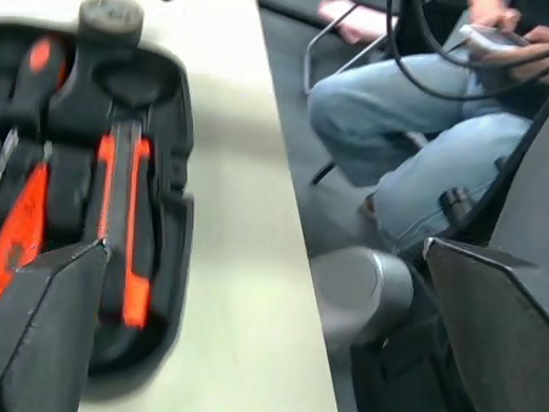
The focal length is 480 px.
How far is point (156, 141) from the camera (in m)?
0.280
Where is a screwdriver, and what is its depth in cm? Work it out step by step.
Pixel: (20, 238)
Edge pixels: (0, 229), (42, 244)
Apparent size = sqrt((42 - 0)^2 + (244 - 229)^2) = 45 px
Real size: about 1.9 cm
Depth = focal length * real size / apparent size = 480 * 1.9 / 45 = 20.3 cm
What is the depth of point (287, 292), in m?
0.285
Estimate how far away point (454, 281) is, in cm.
9.4
